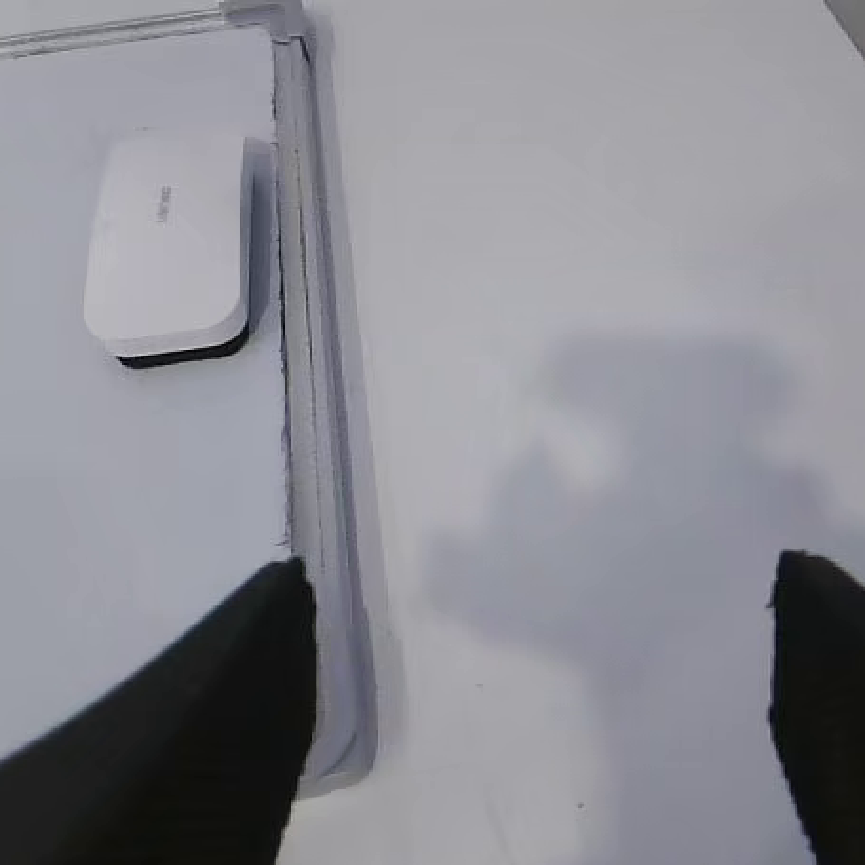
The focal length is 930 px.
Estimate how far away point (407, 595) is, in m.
0.335
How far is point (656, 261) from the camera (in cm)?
43.5
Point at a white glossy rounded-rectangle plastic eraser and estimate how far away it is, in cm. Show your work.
Position in the image: (166, 293)
Edges: (91, 245), (247, 249)
Span in the image = sqrt((247 - 91)^2 + (249 - 245)^2) = 156 px
True span ≈ 6.5 cm
Depth = focal length * true span / span in the image = 930 * 6.5 / 156 = 38.8 cm
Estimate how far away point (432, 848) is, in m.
0.285
